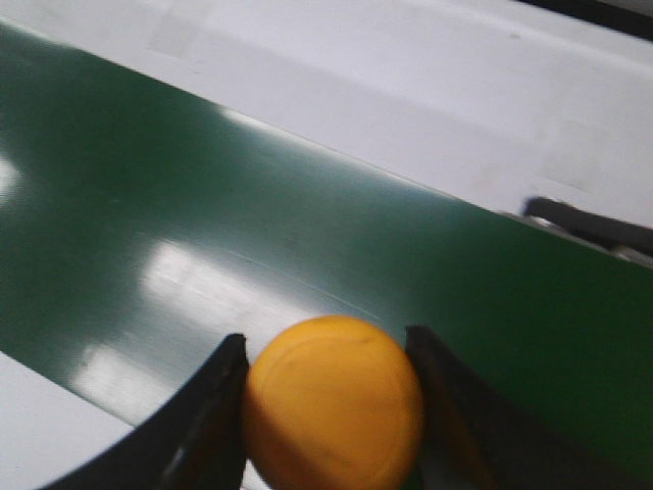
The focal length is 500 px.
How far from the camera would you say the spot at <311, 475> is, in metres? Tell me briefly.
From where the picture was taken, the spot at <311, 475> is about 0.090 metres away.
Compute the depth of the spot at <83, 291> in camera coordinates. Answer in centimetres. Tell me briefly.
The camera is separated from the spot at <83, 291> by 23.3 centimetres.
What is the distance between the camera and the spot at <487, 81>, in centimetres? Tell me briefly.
The camera is separated from the spot at <487, 81> by 31.8 centimetres.
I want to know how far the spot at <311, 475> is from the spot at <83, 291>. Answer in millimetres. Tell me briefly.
From the spot at <311, 475> to the spot at <83, 291> it is 180 millimetres.
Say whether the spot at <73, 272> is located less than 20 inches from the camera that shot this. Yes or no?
Yes
